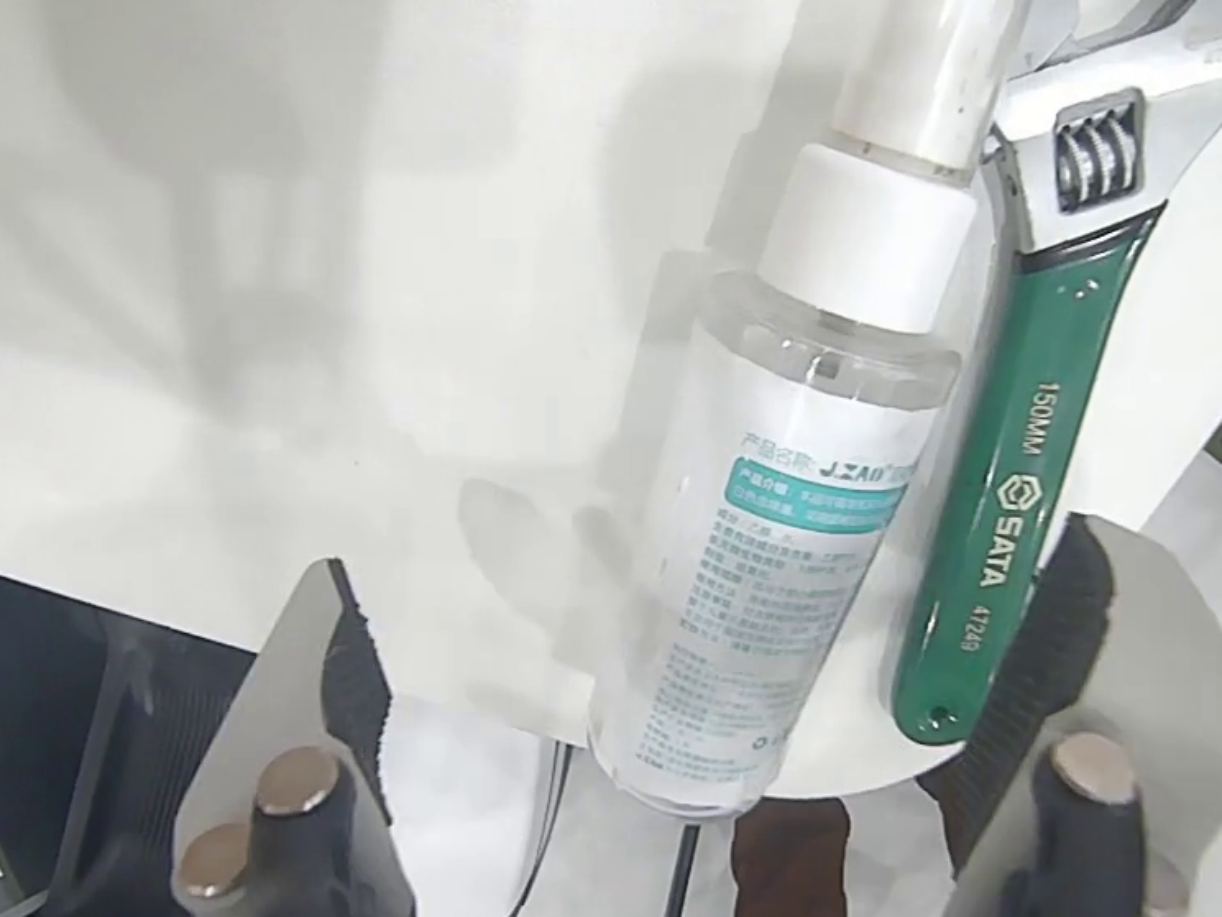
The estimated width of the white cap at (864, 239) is 2.5 centimetres.
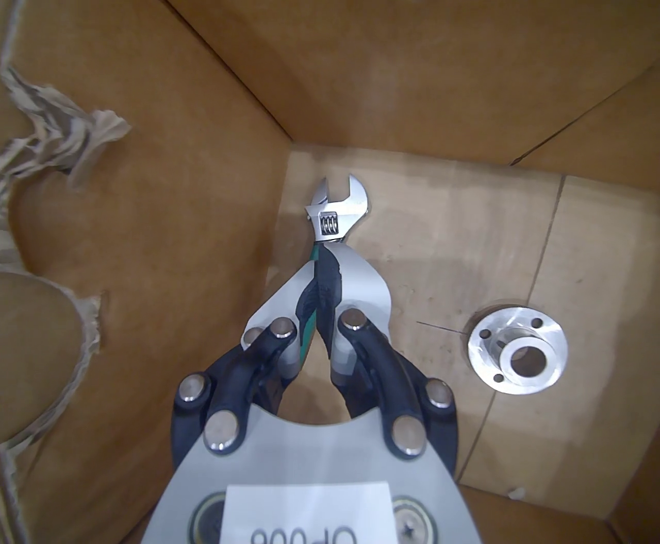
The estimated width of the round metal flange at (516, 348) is 5.6 centimetres.
